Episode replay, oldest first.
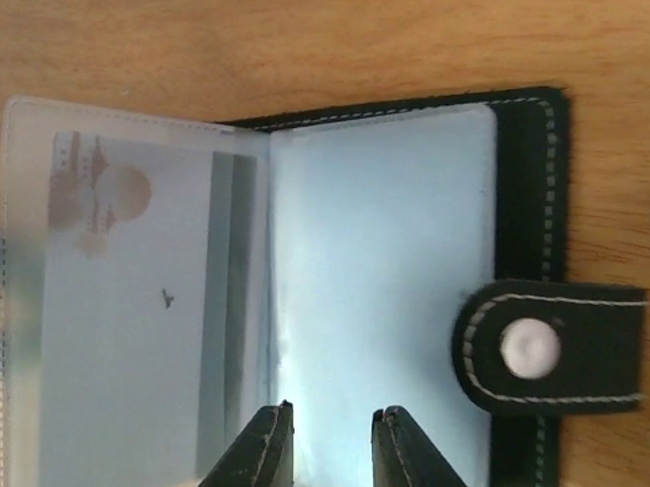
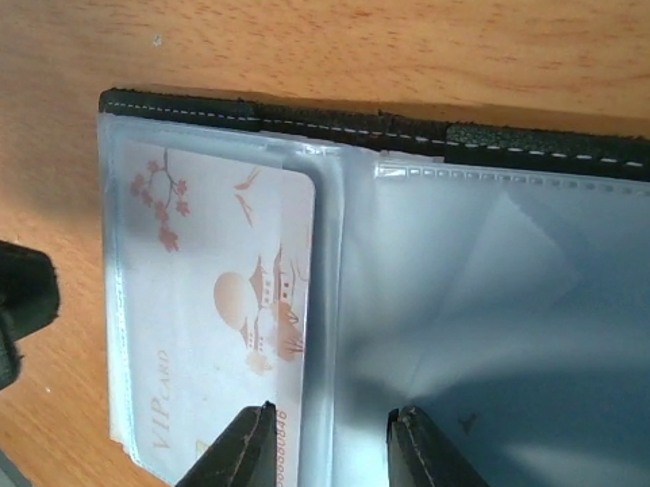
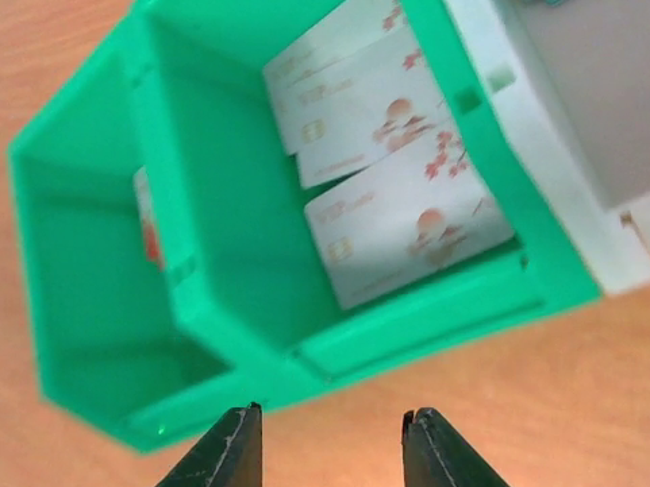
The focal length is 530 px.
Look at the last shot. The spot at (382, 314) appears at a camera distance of 18.4 cm.
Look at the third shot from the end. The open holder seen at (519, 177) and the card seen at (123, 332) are 9.0 cm apart.
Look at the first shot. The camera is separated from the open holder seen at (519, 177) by 11.1 cm.
